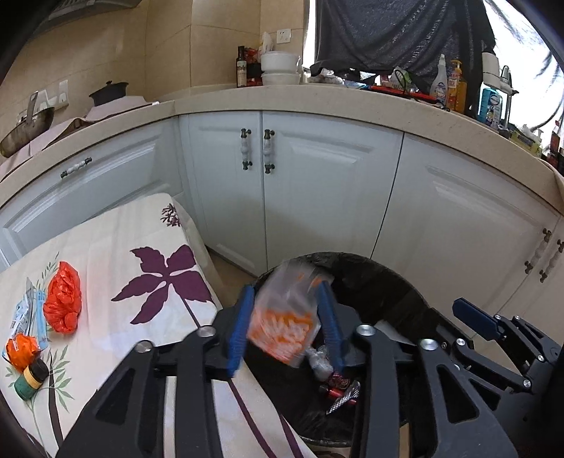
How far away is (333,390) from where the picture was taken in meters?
0.28

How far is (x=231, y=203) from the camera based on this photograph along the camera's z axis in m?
0.72

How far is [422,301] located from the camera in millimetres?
251

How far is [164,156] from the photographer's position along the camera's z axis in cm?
67.1

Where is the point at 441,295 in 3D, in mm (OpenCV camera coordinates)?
(406, 153, 441)

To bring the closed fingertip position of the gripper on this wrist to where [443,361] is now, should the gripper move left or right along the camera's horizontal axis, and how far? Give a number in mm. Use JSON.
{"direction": "right", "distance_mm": 60}

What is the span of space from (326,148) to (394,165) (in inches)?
5.97

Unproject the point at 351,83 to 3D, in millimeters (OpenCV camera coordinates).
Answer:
(287, -663, 731)

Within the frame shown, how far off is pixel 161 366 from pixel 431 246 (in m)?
0.51

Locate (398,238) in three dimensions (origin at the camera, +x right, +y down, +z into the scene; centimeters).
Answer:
(26.1, 0.4, 45.1)

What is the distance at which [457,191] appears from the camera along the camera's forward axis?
1.039 feet

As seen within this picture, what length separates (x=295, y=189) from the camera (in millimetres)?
550

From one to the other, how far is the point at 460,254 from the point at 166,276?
54.3 centimetres

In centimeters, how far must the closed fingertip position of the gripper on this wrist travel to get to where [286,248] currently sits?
55.8

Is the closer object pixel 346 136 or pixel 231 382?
pixel 231 382

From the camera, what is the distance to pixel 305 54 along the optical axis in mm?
778

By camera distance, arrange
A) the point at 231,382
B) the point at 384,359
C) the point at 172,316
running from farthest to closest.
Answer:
the point at 172,316 > the point at 231,382 > the point at 384,359

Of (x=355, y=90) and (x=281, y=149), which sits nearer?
(x=355, y=90)

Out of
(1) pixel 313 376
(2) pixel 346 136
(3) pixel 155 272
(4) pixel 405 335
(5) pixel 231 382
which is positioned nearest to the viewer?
(5) pixel 231 382

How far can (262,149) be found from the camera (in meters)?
0.54

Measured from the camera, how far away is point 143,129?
547 millimetres

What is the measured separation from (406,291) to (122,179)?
82.6 cm

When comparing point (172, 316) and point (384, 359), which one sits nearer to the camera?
point (384, 359)

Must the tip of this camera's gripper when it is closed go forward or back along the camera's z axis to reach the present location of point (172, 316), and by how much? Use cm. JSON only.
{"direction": "forward", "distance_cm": 3.2}

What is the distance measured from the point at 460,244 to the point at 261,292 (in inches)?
16.76

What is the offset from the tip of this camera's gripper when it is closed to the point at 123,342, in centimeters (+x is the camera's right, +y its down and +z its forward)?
(-14.1, 5.8, 0.2)

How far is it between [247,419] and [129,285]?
0.583ft
